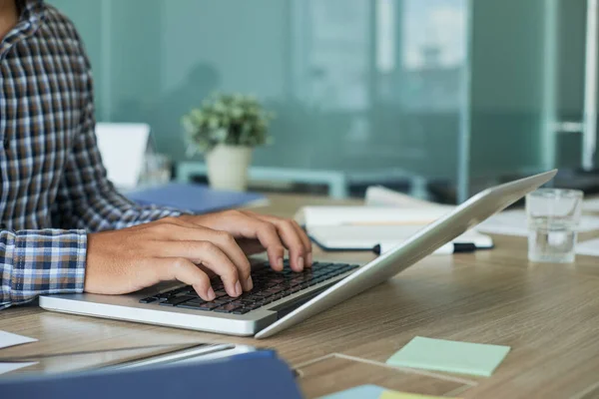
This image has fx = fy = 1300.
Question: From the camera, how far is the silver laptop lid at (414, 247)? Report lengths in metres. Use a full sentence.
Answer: Relative to the camera, the silver laptop lid at (414, 247) sits at a depth of 1.30 m.

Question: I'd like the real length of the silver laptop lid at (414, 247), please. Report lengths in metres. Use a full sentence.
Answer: The true length of the silver laptop lid at (414, 247), not its pixel size, is 0.34 m.

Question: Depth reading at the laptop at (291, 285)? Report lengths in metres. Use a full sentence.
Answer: The laptop at (291, 285) appears at a camera distance of 1.40 m.

